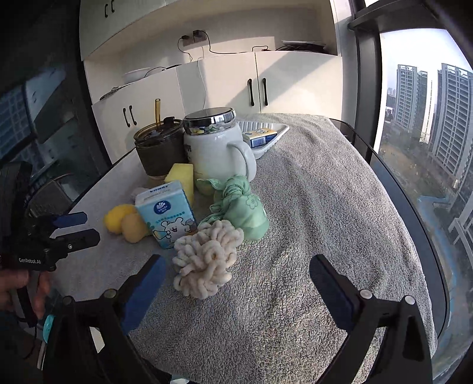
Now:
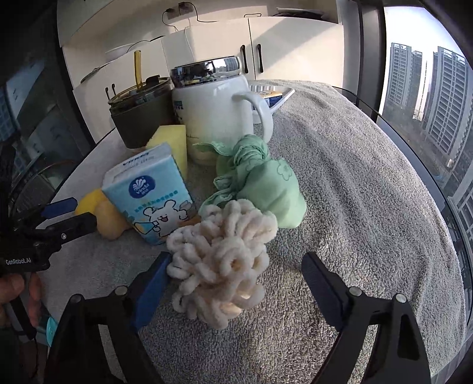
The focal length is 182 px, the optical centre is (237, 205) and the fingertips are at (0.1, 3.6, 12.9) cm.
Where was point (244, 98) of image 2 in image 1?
[235, 146]
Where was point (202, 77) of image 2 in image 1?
[206, 128]
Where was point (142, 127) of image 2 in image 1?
[159, 160]
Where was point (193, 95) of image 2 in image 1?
[199, 142]
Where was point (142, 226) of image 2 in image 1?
[159, 233]
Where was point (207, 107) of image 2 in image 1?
[209, 151]
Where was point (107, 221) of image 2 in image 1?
[133, 228]
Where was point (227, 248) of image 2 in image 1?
[209, 246]
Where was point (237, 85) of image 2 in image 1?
[232, 135]
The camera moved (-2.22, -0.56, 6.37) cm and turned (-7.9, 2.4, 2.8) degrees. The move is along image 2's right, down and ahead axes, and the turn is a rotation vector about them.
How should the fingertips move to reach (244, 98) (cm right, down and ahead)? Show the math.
In image 1: (235, 146)
Lens distortion: noticeable, but triangulation still works here
Without the rotation = (235, 146) rotated by (7.9, -2.4, -2.8) degrees = (223, 117)
Disparity in x = 223 - 244 = -21 px
Pixels from centre = 223 - 237 = -14 px
Depth = (focal length * move right - pixels from centre * move ahead) / disparity = (182 * (-2.22) - (-14) * 6.37) / (-21) = (-404.04 - (-89.18)) / (-21) = -314.86 / (-21) = 15.0 cm
Right of the camera: about 0.7 cm
Down from the camera: about -10.1 cm
Offset = (right, down, depth) - fingertips = (0.7, -10.1, 15.0) - (0.1, 3.6, 12.9) = (0.6, -13.7, 2.1) cm
If I closed now, would that point be between the fingertips? no
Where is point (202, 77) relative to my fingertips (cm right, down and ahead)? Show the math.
In image 1: (206, 128)
Lens distortion: too large to triangulate
Depth: about 13.4 cm
Right of the camera: about -3.2 cm
Down from the camera: about -11.7 cm
Offset = (right, down, depth) - fingertips = (-3.2, -11.7, 13.4) - (0.1, 3.6, 12.9) = (-3.3, -15.3, 0.5) cm
If I closed now, would that point be between the fingertips? no
